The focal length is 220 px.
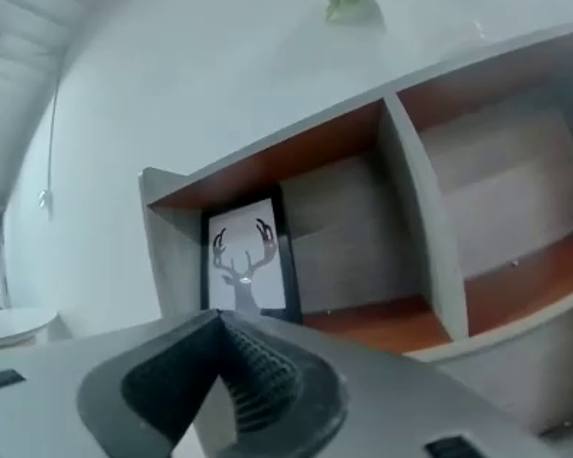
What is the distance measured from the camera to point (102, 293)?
53.0cm

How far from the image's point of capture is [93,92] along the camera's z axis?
558 millimetres

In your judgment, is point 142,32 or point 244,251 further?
point 142,32

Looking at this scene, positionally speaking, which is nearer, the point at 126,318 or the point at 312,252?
the point at 312,252

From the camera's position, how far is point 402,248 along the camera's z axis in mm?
281

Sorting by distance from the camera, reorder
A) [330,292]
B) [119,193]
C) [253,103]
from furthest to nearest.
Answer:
[119,193], [253,103], [330,292]

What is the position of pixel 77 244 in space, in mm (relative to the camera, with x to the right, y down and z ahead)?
(-770, 80, 587)

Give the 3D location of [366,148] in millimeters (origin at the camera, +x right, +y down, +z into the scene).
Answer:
(105, -100, 275)

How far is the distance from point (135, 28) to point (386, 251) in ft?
3.301

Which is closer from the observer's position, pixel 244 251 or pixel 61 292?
pixel 244 251

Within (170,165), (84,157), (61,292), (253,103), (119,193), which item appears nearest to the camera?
(253,103)

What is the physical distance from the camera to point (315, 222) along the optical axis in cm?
31.4

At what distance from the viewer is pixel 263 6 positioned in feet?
1.093

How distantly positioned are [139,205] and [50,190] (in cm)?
90.7

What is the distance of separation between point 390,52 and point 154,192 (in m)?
0.422

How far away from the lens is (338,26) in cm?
29.7

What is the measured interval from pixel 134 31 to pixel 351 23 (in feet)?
2.526

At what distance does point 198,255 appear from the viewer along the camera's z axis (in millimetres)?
334

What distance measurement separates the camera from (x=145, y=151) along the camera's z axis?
444mm

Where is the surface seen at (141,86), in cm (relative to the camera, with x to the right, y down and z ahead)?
(-39.3, -41.0, 45.1)

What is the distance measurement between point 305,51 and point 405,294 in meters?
0.403

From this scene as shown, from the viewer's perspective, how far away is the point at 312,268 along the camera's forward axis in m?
0.317

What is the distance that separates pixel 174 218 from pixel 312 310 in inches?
9.71
